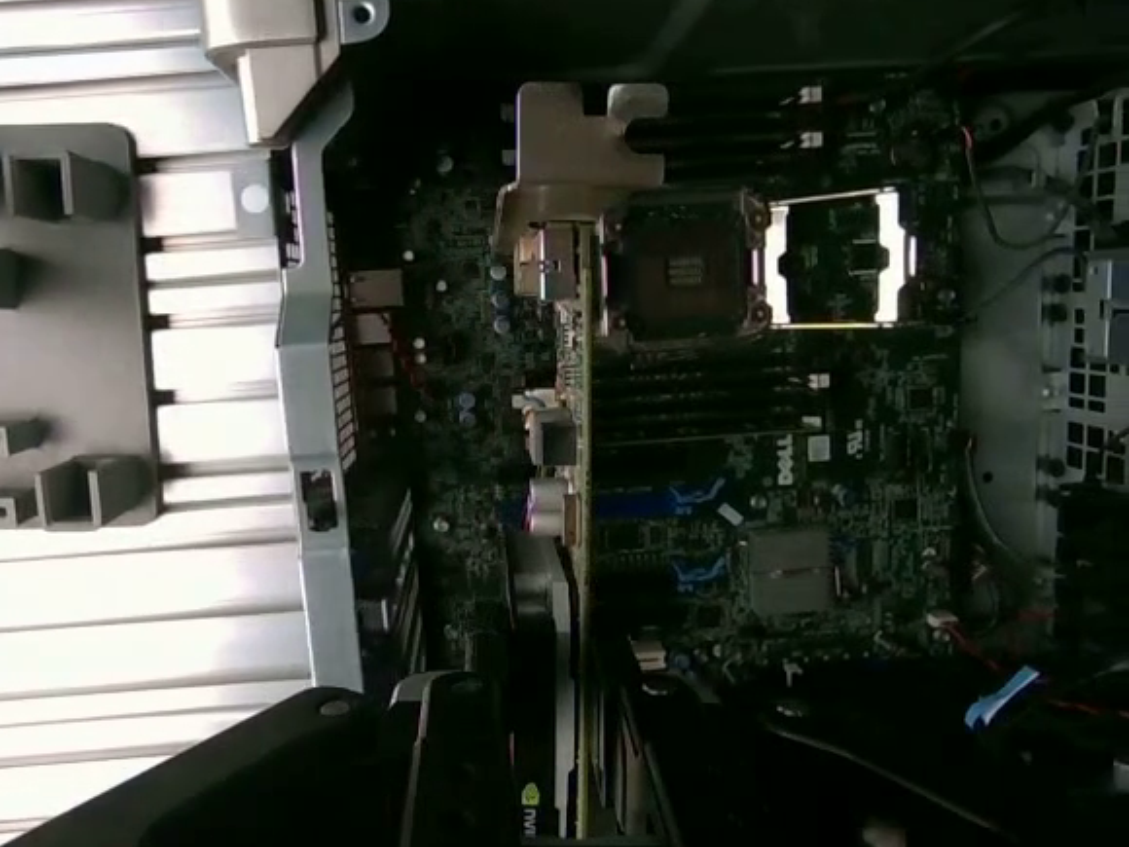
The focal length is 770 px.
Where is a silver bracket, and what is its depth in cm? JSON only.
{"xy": [265, 6], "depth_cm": 22.0}
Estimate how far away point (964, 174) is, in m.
0.381
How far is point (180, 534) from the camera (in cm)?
41.2
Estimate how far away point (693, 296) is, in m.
0.381
